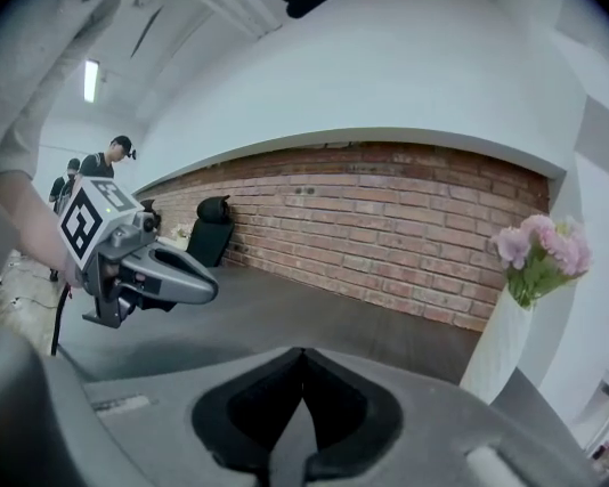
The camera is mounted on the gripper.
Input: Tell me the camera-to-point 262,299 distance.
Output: approx. 51.8 centimeters
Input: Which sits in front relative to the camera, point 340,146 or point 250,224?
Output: point 340,146
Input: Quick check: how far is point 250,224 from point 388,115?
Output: approx. 89.1 centimeters
